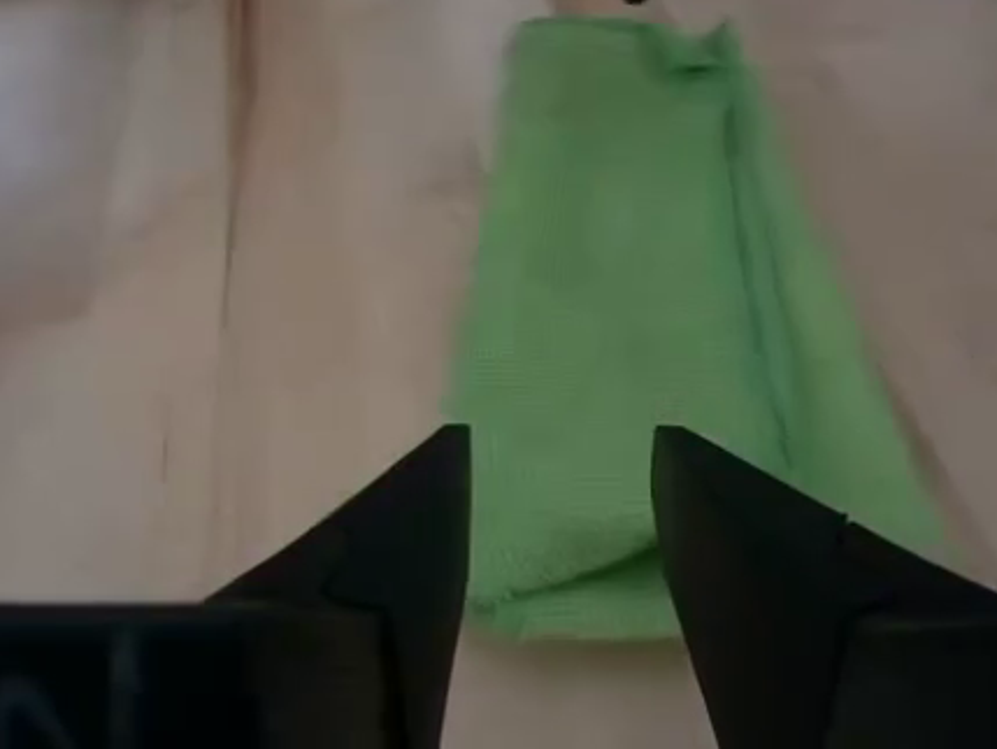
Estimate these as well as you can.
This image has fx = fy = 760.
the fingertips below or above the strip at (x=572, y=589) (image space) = above
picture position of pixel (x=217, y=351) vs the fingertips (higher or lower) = higher
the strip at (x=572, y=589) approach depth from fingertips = 4.6cm
